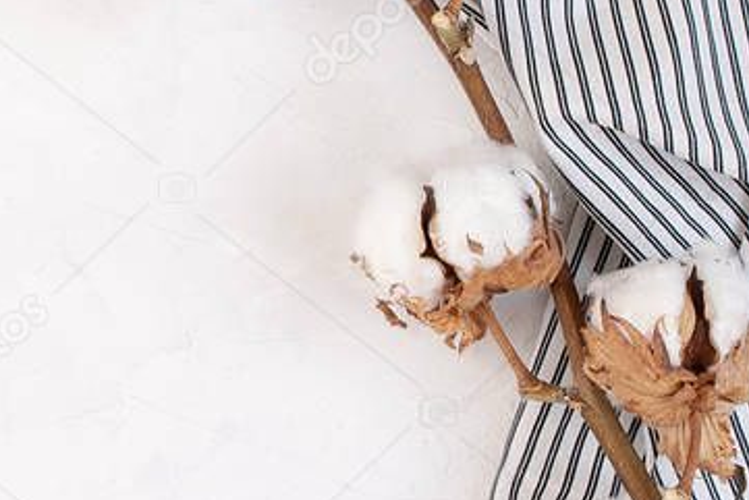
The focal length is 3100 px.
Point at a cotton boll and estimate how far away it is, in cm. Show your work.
Location: (683, 349)
Endpoints: (671, 256), (687, 490)
Apparent span = √((687 − 671)² + (490 − 256)²) = 235 px
Actual span ≈ 5.6 cm
Depth = focal length × actual span ÷ apparent span = 3100 × 5.6 ÷ 235 = 73.9 cm
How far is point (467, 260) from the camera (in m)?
0.751
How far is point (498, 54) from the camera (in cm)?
81.6
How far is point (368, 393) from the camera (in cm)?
81.5
